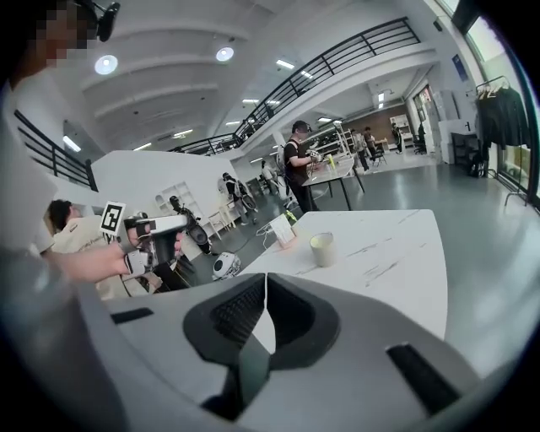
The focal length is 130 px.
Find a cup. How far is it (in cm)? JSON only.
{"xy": [322, 250], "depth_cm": 38.2}
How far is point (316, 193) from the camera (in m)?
3.426
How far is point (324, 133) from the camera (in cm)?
341.9
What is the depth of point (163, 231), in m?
0.215
